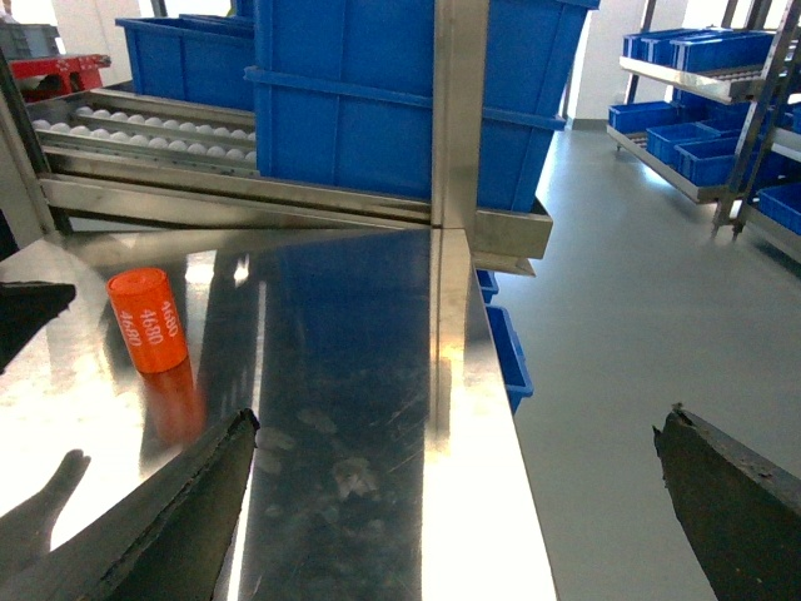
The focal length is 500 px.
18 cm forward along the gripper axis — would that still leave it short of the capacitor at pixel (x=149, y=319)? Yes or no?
yes

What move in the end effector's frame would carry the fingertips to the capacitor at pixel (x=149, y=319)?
23.1 cm to the left; 14.7 cm down; 28.0 cm forward

